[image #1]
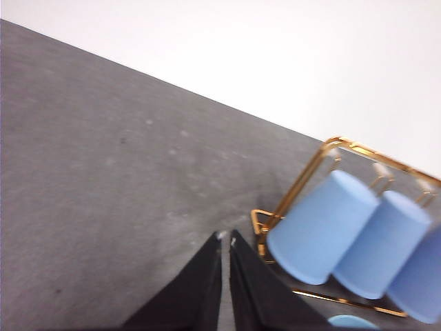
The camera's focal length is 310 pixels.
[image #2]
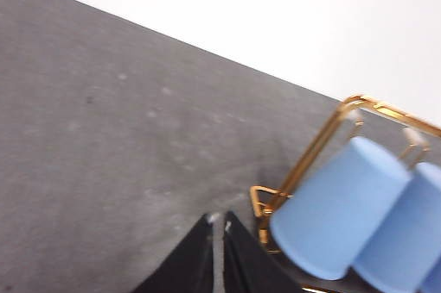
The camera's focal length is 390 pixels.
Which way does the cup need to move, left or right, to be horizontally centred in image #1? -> Left
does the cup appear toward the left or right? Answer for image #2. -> Right
